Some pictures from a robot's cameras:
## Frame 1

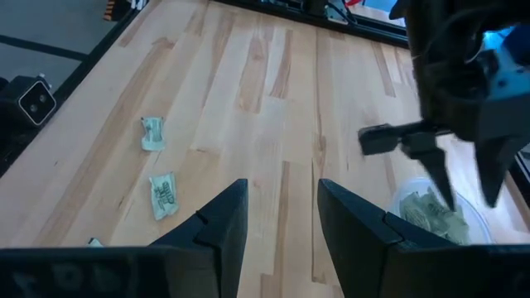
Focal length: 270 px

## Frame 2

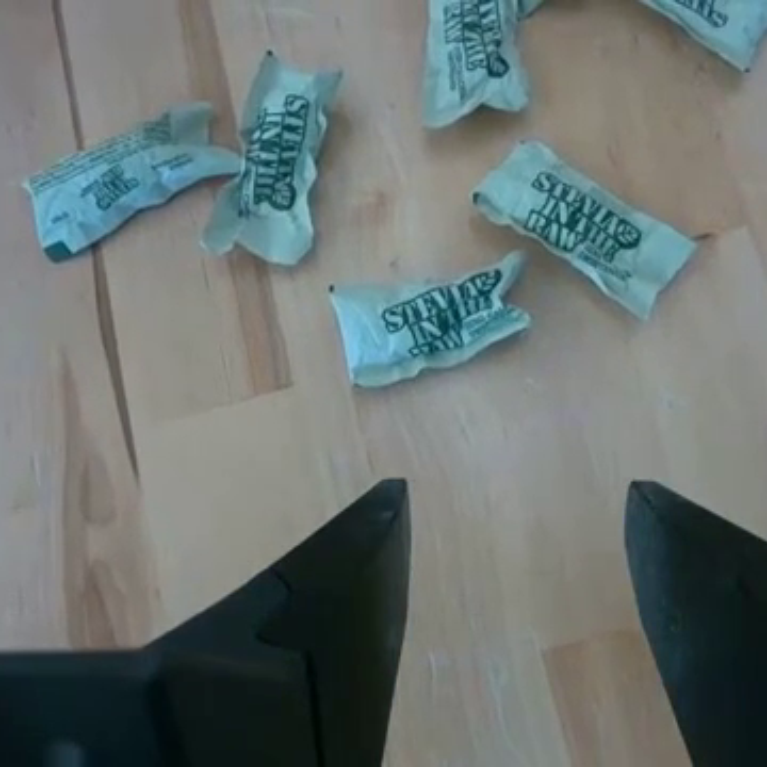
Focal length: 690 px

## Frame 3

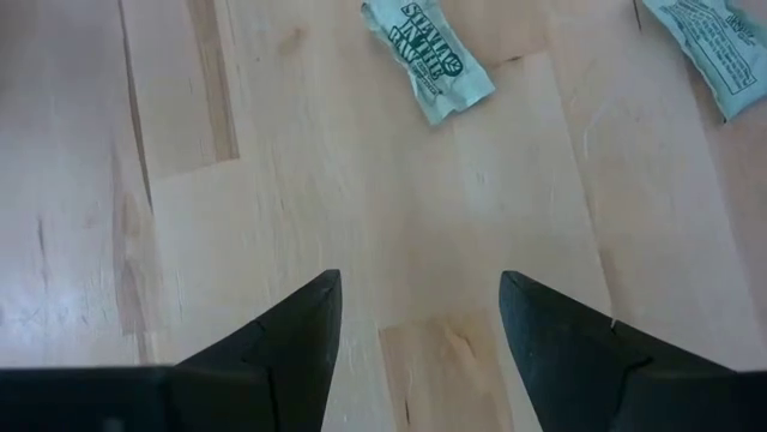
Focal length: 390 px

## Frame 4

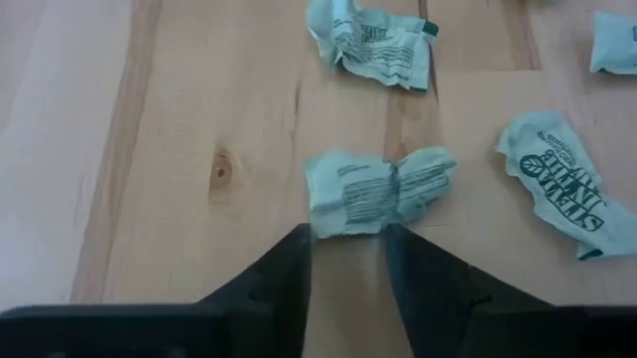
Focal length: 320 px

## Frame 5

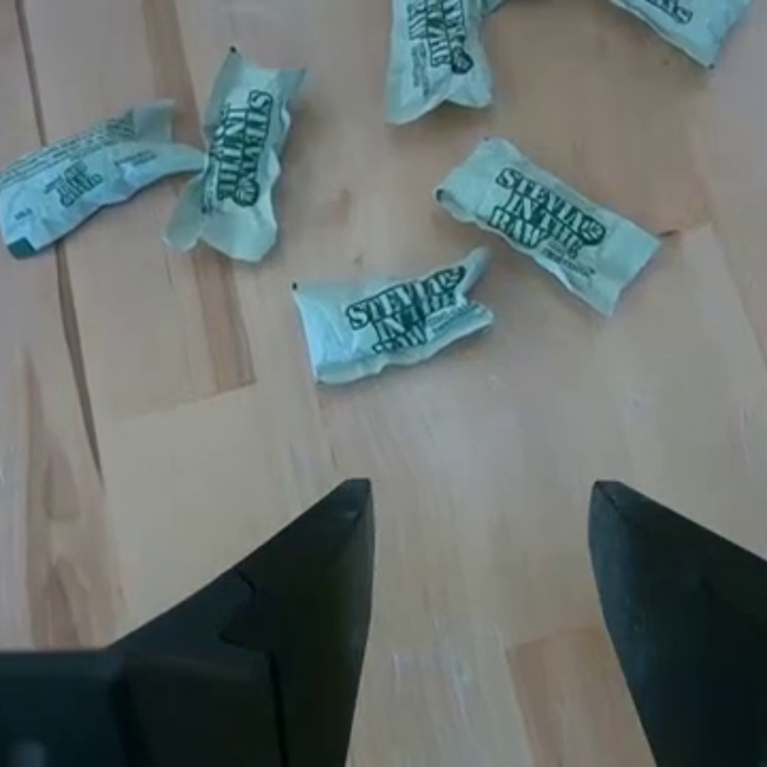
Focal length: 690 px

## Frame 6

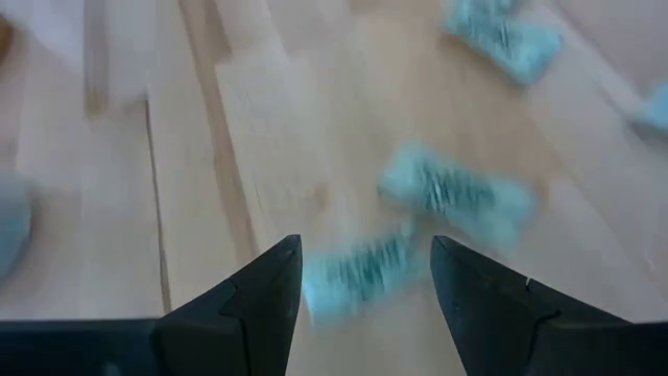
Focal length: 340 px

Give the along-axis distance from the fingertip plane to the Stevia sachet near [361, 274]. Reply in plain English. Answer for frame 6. Projected onto the approach axis, the distance from the fingertips to the Stevia sachet near [361, 274] comes to 1.1 cm.
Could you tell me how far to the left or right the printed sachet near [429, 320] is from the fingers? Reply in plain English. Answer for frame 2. The TCP must translate sideways to align with the printed sachet near [429, 320], by 1.7 cm to the left.
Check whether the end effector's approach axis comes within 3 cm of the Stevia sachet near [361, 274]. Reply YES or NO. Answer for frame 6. YES
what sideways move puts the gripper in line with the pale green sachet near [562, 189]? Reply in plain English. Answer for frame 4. The left/right gap between the gripper fingers and the pale green sachet near [562, 189] measures 7.3 cm to the right.
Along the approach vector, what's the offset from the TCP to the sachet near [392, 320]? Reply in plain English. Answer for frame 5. Measured along the approach axis, the fingertips are short of the sachet near [392, 320] by 7.2 cm.
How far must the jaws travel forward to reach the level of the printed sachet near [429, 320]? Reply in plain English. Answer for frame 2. In the gripper's forward direction, the gap from the tips to the printed sachet near [429, 320] measures 7.2 cm.
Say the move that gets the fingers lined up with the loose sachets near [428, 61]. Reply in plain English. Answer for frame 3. Pointing the fingers straight at the loose sachets near [428, 61] calls for a shift of 0.5 cm to the right and 6.2 cm up.
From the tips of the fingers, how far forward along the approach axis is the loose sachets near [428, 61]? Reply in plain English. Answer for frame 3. Depth-wise, along the approach, the loose sachets near [428, 61] lies in front of the fingers by 6.3 cm.
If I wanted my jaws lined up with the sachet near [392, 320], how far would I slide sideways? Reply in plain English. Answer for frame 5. Lining my fingers up with the sachet near [392, 320] takes a sideways move of 1.7 cm to the left.
